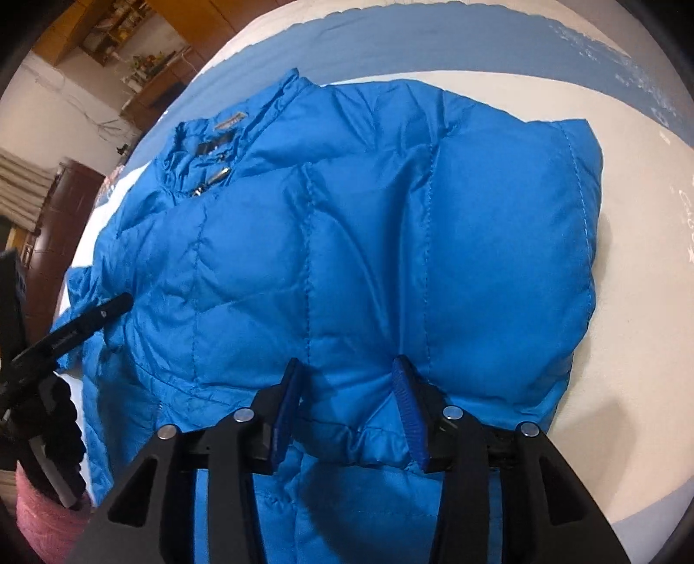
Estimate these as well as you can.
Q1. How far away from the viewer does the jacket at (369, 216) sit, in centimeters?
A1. The camera is 11 centimeters from the jacket at (369, 216).

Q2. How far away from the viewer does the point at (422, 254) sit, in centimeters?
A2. The camera is 11 centimeters from the point at (422, 254).

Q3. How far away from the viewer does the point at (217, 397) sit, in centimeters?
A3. The camera is 12 centimeters from the point at (217, 397).

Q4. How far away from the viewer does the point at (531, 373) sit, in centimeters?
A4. The camera is 8 centimeters from the point at (531, 373).

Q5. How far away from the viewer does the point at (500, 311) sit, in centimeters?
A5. The camera is 9 centimeters from the point at (500, 311).

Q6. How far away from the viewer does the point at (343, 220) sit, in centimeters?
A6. The camera is 12 centimeters from the point at (343, 220).

